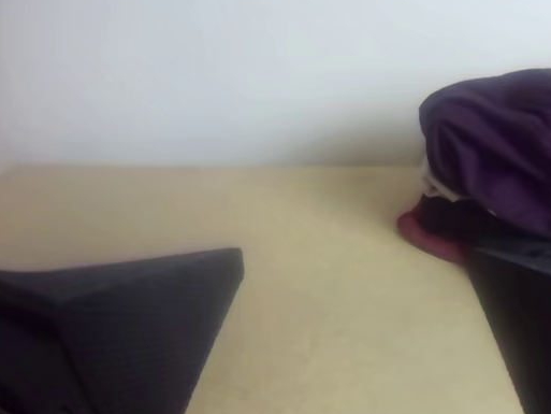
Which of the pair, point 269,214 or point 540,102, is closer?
point 540,102

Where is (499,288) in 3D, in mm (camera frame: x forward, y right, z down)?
(78, 54, 22)

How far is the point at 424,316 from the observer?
0.861 feet

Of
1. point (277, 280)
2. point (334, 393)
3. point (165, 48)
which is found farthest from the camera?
point (165, 48)

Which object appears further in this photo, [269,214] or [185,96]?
[185,96]

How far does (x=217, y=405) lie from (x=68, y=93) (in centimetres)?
87.0

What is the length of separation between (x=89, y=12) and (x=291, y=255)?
737 millimetres

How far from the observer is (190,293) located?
8.3 cm

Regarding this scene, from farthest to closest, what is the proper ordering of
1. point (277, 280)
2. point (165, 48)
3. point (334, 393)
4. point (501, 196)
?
point (165, 48)
point (277, 280)
point (501, 196)
point (334, 393)

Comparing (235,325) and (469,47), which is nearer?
(235,325)

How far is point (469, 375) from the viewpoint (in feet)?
0.664

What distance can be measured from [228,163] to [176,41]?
0.893ft

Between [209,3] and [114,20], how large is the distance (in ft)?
0.813

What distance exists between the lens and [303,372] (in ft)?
0.777

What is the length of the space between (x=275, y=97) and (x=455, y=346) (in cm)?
54.7

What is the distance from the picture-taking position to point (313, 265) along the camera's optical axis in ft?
1.148

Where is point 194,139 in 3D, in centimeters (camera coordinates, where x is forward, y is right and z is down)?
(75.6, -17.2, -13.6)

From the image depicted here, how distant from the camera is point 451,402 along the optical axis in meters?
0.189

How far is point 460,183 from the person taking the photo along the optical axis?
0.270m

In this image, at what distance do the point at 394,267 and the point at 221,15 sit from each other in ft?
1.786

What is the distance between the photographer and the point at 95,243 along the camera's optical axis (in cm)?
43.3

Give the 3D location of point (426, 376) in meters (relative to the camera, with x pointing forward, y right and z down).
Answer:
(0.212, 0.093, 0.116)

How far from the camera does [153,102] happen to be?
0.746 meters
